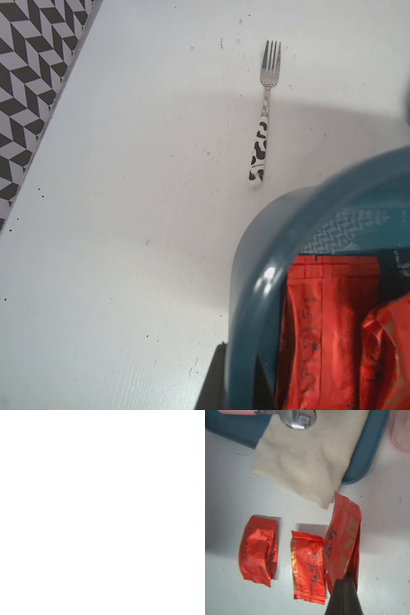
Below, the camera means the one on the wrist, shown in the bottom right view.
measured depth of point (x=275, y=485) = 8 in
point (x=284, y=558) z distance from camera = 8 in
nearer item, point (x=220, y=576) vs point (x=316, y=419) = point (x=316, y=419)
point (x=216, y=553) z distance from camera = 10 in
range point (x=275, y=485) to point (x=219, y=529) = 5 in
